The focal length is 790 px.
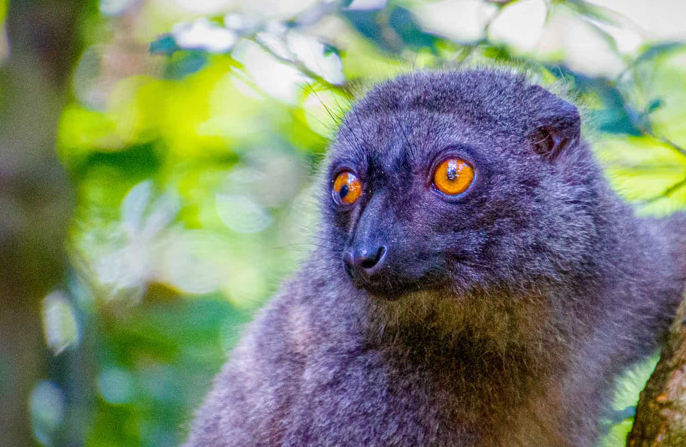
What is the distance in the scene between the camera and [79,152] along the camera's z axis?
25.9 ft

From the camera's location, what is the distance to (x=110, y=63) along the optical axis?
28.7 feet

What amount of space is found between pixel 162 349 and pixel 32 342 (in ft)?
6.50

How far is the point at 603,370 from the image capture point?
3970 mm

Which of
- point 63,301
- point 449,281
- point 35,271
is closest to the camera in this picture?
point 449,281

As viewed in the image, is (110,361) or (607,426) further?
(110,361)

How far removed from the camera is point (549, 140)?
411 centimetres

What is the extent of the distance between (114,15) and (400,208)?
21.5ft

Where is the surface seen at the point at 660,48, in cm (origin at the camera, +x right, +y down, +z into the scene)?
(170, -94, 408)

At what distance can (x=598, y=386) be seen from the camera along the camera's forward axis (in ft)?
13.1

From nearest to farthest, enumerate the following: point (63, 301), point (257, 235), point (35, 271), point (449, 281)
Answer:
point (449, 281) → point (35, 271) → point (63, 301) → point (257, 235)

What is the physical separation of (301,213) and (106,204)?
157 inches

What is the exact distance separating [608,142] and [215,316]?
4.24 metres

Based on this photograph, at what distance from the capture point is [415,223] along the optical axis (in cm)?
362

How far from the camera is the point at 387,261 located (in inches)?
135

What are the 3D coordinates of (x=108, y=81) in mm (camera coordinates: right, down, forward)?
(-2556, -1559, 8764)

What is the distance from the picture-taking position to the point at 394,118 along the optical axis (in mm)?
4071

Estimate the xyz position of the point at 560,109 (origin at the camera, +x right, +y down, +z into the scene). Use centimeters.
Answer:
(116, -61, 411)

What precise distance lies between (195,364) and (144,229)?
1.44m

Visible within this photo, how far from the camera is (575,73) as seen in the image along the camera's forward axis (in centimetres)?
453

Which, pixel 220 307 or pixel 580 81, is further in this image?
pixel 220 307

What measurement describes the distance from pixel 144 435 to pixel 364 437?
464cm
